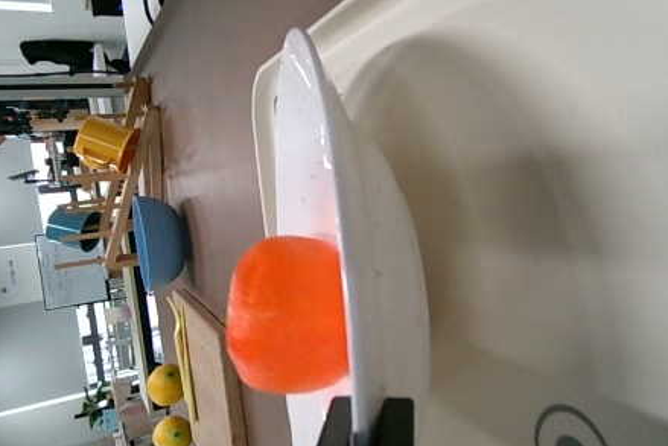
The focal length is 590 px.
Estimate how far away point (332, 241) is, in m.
0.26
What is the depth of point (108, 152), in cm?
86.6
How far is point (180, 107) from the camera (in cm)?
70.9
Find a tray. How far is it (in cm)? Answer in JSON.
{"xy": [615, 81], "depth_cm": 15.3}
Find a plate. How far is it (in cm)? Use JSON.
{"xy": [382, 271], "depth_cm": 16.5}
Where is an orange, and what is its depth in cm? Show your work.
Location: (283, 317)
Edge pixels: (287, 236), (287, 391)
Span in pixels = 391 - 236 = 155 px
Physical span: about 6.2 cm
Depth = focal length * physical span / span in pixels = 590 * 6.2 / 155 = 23.6 cm
